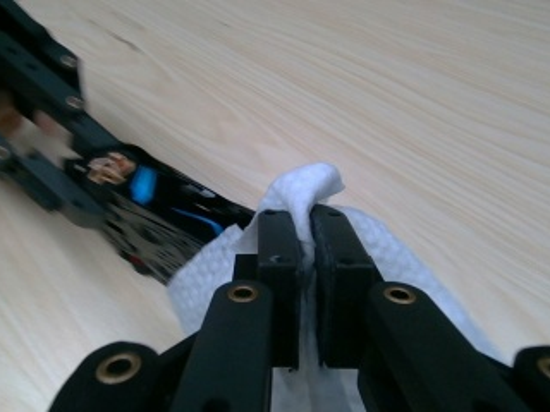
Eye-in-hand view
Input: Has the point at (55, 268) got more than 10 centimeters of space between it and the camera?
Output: Yep.
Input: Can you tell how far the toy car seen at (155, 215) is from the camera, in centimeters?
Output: 13.6
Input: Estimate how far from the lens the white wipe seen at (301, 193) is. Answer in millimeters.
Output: 99
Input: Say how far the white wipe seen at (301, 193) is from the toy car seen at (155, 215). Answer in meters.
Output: 0.063
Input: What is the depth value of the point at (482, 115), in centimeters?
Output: 25.8
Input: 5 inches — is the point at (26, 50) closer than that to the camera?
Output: Nope.
